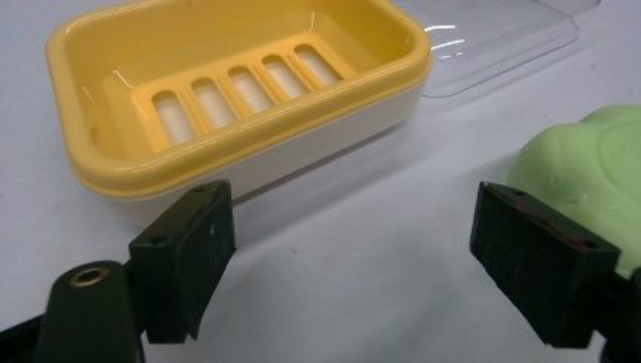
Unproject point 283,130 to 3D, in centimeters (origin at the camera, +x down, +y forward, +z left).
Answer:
(-2.7, 17.2, 1.9)

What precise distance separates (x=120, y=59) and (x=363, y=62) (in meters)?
0.182

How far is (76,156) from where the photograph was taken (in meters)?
0.152

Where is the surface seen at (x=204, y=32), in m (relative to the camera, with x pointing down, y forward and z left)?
(-0.117, 0.256, 0.091)

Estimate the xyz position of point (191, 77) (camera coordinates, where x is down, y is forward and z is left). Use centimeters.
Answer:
(-8.1, 25.5, 10.1)

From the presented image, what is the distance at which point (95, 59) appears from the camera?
0.229 m

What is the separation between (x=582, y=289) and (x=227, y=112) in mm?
225

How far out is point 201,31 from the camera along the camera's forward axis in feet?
0.835

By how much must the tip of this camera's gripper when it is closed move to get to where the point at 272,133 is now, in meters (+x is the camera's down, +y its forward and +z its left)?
(-0.032, 0.056, 0.034)

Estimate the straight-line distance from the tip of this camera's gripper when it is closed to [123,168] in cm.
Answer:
10.5

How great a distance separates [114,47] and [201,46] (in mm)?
61

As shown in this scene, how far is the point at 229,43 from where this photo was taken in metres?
0.267

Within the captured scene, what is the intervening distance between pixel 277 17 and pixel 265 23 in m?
0.012

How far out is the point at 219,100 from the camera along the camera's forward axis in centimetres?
24.7

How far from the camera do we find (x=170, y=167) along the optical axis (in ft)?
0.498

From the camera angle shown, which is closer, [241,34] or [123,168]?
[123,168]

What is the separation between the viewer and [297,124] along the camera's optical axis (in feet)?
0.572

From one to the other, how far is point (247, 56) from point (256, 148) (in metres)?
0.137

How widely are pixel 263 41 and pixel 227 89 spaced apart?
6.2cm

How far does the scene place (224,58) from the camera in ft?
0.880

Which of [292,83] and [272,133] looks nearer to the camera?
[272,133]

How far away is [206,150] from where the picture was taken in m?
0.156
